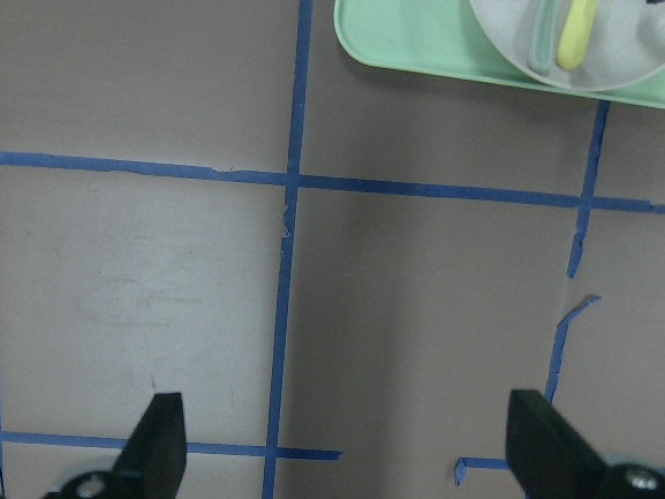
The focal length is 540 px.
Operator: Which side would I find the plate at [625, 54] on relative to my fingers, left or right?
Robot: right
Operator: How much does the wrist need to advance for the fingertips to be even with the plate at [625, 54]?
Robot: approximately 289 mm
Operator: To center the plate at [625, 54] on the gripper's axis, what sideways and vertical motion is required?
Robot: right 224 mm, up 150 mm
